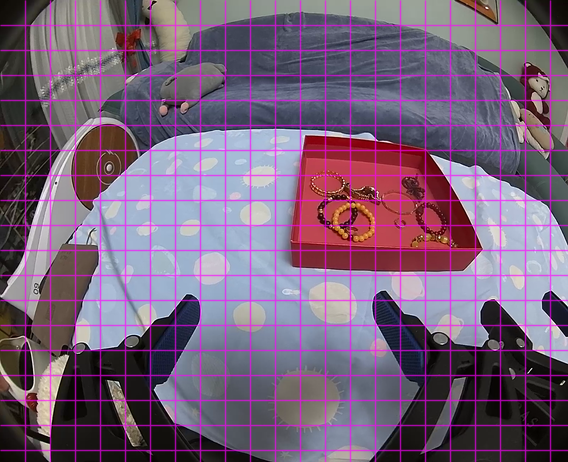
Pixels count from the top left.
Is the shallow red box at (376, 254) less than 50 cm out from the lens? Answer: Yes
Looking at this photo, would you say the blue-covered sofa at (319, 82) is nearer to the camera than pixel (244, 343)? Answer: No
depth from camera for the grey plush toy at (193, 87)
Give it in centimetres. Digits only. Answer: 87.4
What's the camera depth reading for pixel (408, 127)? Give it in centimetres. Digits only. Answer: 75.5
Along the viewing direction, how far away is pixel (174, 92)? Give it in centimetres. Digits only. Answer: 83.9
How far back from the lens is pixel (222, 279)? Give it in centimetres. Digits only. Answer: 24.6
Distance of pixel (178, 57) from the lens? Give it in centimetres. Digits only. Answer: 110.1
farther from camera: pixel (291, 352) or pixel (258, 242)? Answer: pixel (258, 242)
